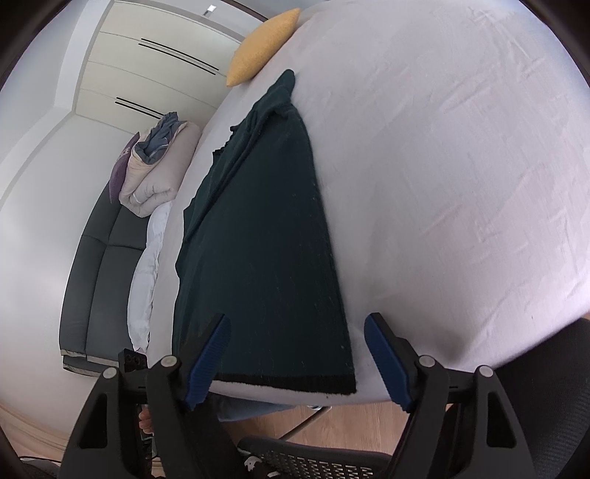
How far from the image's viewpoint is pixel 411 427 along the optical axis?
4.2 centimetres

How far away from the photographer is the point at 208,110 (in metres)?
1.90

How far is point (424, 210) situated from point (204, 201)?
461 millimetres

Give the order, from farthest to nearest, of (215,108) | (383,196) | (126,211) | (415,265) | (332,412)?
1. (215,108)
2. (126,211)
3. (332,412)
4. (383,196)
5. (415,265)

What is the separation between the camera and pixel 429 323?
0.09 m

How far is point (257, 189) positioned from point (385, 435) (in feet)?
2.46

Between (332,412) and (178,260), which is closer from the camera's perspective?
(178,260)

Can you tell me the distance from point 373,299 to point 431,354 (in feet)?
0.14

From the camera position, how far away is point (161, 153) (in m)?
1.14

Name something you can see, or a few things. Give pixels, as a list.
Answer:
- dark grey sofa (99, 265)

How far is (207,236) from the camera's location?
15.33 inches

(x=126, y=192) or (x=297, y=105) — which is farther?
(x=126, y=192)

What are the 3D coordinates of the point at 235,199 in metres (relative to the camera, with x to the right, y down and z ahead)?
(-0.091, -0.082, 0.327)

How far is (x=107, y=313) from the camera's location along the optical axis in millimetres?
1106

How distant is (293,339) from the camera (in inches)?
6.13

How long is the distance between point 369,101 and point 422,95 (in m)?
0.06

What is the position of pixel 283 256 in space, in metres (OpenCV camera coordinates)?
(-0.010, 0.002, 0.192)

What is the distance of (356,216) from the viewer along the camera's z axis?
0.467ft
